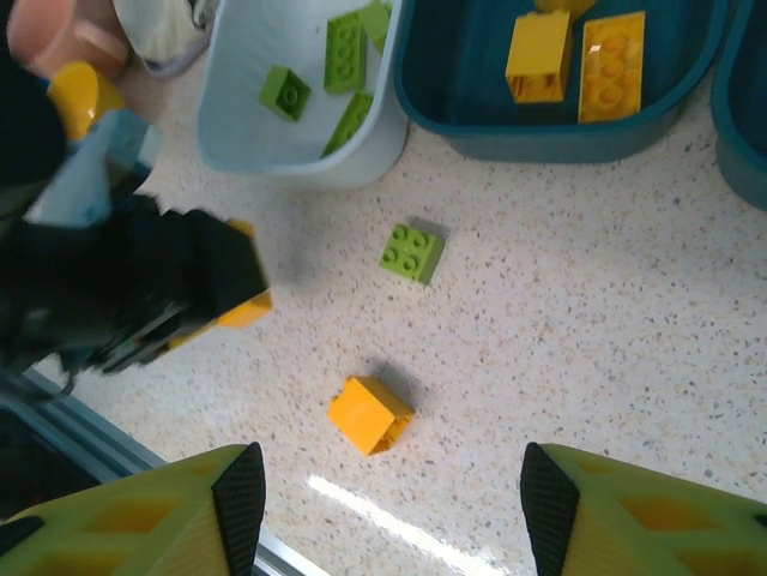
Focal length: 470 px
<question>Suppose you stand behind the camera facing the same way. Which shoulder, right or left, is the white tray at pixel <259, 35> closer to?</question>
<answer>left</answer>
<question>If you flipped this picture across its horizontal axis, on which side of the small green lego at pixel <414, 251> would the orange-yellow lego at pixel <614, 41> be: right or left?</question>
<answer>right</answer>
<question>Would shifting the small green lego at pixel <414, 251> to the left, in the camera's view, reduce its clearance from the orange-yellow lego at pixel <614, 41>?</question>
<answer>no</answer>
